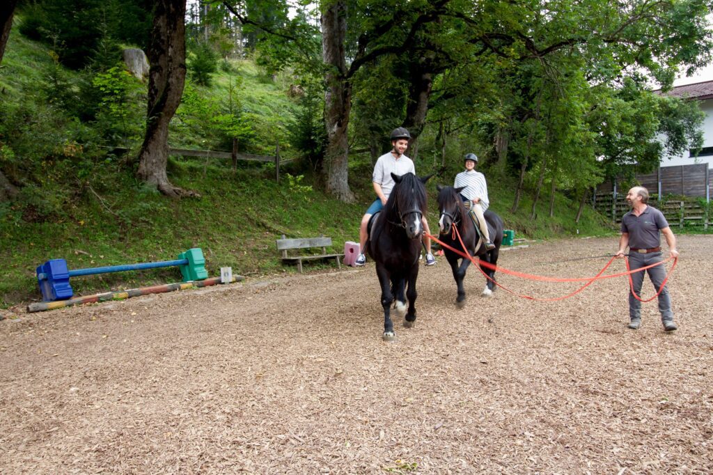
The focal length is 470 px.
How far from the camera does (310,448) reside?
3.42m

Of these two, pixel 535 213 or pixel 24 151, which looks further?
pixel 535 213

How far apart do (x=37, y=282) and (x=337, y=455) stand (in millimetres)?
8145

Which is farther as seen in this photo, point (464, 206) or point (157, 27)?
point (157, 27)

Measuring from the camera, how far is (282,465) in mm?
3215

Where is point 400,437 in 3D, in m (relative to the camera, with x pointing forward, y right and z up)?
(3.53, 0.33, -1.49)

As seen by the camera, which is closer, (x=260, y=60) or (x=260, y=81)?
(x=260, y=60)

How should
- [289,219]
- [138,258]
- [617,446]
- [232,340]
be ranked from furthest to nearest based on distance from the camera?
[289,219] > [138,258] > [232,340] > [617,446]

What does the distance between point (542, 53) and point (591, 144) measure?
30.6ft

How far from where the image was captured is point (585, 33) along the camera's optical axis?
14562 mm

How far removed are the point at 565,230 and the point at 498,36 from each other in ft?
44.9

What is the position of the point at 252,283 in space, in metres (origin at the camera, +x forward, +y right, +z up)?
(10.97, -2.42, -1.08)

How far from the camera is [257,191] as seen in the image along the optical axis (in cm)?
1594

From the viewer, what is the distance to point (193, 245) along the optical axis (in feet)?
39.4

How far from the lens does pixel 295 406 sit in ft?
13.4

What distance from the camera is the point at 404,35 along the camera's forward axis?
1544 cm

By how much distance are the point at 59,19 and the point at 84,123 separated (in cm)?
867

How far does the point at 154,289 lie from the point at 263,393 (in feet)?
21.1

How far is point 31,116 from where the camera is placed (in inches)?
438

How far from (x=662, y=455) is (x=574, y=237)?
22.8 metres

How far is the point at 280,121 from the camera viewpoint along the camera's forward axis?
73.2ft

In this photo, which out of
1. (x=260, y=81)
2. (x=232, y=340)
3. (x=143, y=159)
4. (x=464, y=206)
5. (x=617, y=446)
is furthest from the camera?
(x=260, y=81)

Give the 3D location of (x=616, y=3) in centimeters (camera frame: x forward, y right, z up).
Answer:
(1560, 859, 772)
